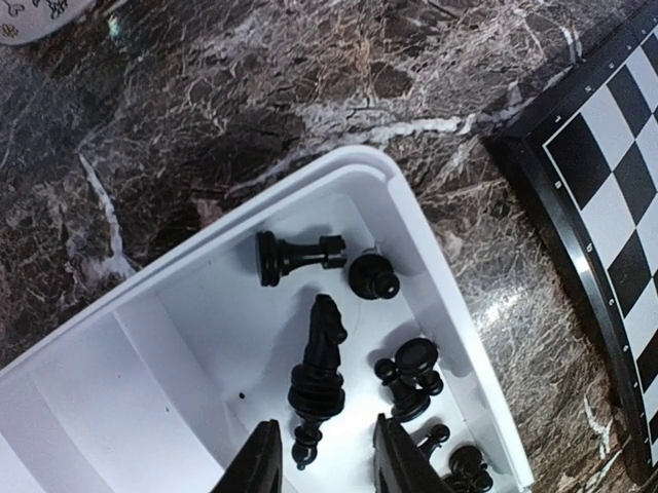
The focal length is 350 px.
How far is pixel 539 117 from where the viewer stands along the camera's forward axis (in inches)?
4.52

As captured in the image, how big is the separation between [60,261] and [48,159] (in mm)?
42

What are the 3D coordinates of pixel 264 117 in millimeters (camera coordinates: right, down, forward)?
(-20, -47, 121)

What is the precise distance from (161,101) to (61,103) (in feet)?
0.16

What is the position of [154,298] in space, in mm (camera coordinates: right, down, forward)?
(-57, 17, 112)

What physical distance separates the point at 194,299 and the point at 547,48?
197 millimetres

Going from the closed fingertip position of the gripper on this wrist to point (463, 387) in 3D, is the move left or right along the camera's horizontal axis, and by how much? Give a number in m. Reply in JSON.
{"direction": "right", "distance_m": 0.047}

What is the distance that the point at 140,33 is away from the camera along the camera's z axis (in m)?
0.11

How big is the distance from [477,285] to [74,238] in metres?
0.16

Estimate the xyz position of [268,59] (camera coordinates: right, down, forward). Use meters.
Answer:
(-0.020, -0.071, 0.120)

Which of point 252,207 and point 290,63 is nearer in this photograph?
point 252,207

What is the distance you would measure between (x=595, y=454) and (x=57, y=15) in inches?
14.43

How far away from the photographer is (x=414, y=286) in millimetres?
105

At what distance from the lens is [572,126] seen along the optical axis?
11.6cm

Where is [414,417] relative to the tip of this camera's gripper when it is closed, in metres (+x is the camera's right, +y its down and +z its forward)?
(0.033, 0.010, 0.027)

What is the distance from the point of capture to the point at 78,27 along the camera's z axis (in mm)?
110

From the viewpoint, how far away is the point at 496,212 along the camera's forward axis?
0.431 ft

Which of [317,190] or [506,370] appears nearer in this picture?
[317,190]

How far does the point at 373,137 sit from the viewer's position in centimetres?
12.5

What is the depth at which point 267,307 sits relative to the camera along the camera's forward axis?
12.0 centimetres

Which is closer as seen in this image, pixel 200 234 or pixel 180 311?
pixel 200 234

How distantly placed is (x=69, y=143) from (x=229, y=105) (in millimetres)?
69

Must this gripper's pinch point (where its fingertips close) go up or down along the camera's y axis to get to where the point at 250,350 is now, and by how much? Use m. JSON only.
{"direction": "up", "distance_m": 0.018}

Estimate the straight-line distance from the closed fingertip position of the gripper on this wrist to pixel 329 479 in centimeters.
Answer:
5.3

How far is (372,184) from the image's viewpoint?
0.09 meters
